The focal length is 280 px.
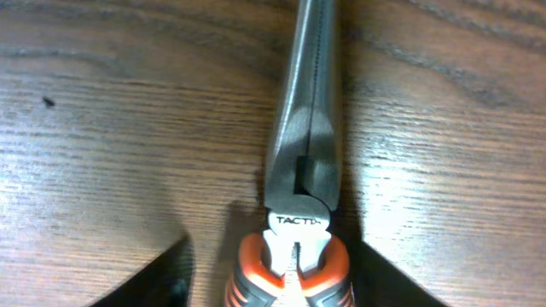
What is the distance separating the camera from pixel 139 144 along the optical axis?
0.08 metres

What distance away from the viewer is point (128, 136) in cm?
7.7

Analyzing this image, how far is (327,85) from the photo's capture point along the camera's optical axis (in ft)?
0.20

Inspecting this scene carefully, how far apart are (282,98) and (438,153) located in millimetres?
50

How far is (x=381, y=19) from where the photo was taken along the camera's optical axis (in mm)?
63

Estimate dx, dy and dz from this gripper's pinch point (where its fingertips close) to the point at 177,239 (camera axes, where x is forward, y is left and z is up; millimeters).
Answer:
(0, 32, 5)

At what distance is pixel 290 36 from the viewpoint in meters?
0.06

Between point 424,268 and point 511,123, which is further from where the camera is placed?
point 424,268

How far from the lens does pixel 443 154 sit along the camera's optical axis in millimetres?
79

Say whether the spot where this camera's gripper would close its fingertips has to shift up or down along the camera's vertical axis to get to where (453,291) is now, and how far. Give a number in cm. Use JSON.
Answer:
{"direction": "down", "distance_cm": 2.0}

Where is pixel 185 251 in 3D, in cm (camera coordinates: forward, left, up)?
(9.0, 2.8, -3.2)

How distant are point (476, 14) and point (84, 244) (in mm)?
134

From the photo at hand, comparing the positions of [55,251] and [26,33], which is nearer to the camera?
[26,33]

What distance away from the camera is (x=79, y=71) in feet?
0.22

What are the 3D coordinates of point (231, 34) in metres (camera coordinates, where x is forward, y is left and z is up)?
(0.064, 0.009, 0.027)

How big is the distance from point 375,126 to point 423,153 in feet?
0.06

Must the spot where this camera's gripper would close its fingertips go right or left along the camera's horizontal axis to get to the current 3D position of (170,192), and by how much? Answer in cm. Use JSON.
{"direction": "left", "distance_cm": 3.1}

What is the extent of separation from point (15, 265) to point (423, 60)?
15.1 cm

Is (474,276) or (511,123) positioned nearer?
(511,123)

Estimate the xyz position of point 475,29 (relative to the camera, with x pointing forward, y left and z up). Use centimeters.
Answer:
(6.4, -4.8, 2.9)

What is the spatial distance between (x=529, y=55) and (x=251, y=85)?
0.222ft

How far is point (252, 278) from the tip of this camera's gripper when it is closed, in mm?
16

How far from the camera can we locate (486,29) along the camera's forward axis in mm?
64

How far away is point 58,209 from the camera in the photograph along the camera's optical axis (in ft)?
0.29

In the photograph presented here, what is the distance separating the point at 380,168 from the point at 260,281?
48mm
